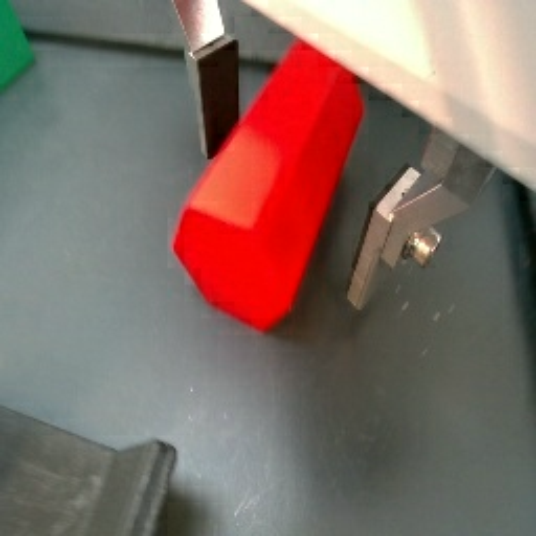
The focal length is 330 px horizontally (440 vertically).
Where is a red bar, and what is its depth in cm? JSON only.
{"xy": [248, 229], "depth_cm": 10.3}
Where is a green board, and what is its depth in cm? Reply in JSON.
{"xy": [15, 53], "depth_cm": 25.0}
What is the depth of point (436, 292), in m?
0.14
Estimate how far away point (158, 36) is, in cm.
24.8
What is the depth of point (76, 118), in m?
0.22
